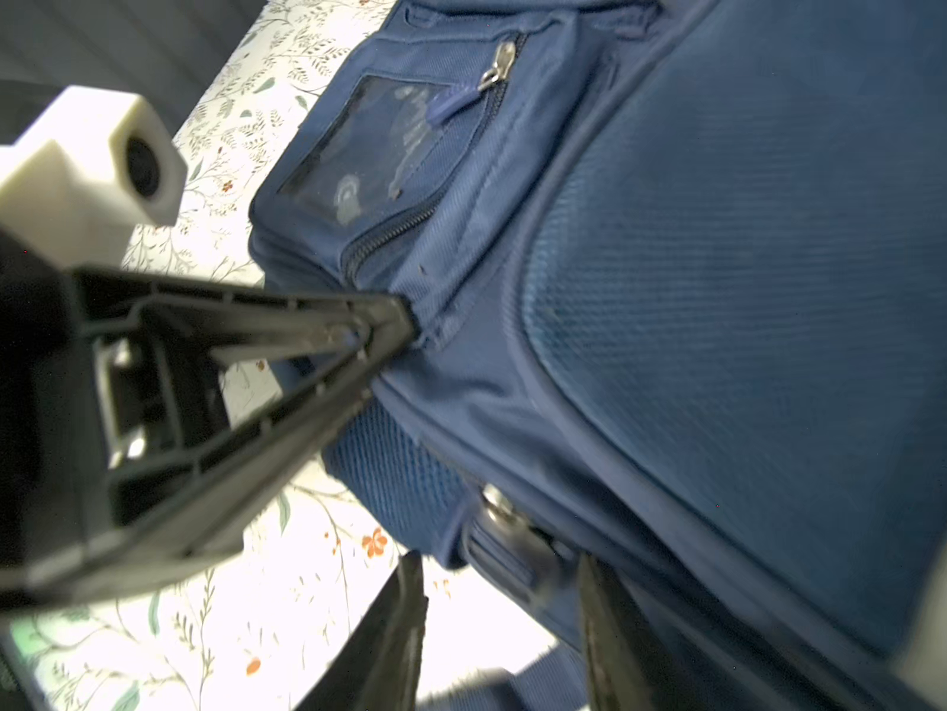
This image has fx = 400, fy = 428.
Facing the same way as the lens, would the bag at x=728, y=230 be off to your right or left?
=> right
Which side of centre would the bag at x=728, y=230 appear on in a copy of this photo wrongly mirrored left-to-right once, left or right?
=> left
